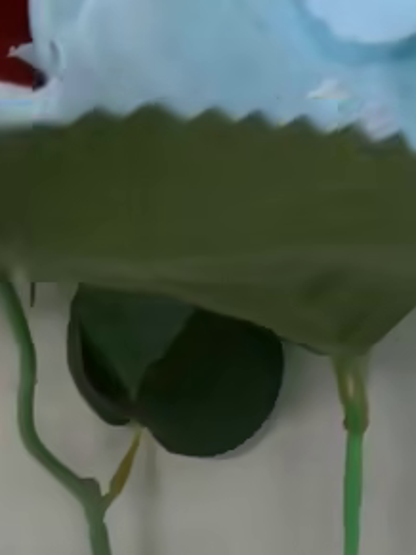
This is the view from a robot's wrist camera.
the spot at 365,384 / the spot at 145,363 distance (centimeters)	6
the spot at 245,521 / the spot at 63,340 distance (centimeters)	8
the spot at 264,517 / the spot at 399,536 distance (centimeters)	4
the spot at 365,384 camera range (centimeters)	20
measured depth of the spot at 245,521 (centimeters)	21
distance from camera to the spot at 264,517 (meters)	0.21
